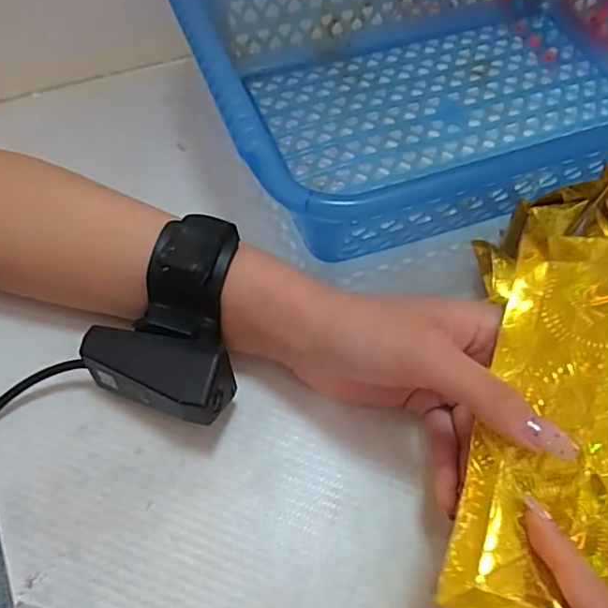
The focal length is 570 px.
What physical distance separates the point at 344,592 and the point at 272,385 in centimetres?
10.5

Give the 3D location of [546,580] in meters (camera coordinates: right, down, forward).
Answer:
(0.086, 0.099, 0.195)

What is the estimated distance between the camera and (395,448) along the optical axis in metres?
0.278

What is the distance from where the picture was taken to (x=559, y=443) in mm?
201

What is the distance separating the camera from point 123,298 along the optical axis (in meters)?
0.285

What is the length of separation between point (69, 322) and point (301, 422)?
0.138m

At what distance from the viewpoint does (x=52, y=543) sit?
0.822 feet

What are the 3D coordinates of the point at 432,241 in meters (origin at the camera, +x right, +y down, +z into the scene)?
(0.077, -0.037, 0.342)

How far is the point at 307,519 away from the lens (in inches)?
10.22

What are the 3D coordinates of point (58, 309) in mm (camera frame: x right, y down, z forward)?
(-133, 4, 311)

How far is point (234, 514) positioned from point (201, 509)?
16 millimetres

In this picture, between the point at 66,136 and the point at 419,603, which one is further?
the point at 66,136

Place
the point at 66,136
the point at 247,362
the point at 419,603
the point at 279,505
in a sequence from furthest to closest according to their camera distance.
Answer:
the point at 66,136 → the point at 247,362 → the point at 279,505 → the point at 419,603

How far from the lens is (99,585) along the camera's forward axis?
24.2 cm

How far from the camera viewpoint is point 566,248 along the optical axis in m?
0.229

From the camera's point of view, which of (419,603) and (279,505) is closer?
(419,603)

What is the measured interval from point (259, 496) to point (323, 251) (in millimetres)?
135

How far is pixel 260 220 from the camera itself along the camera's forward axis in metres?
0.359

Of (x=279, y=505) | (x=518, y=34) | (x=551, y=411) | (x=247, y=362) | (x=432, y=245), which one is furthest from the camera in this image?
(x=518, y=34)

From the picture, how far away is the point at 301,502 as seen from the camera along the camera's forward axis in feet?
0.867

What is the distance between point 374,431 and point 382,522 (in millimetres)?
45

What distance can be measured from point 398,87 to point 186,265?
24.5 centimetres

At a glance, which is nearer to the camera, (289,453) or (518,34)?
(289,453)
